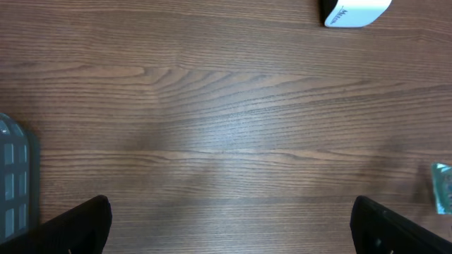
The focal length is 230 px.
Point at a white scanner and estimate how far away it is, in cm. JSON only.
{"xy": [349, 13], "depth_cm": 35.4}
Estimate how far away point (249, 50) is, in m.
0.36
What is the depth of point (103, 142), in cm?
31.9
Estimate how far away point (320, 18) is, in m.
0.39
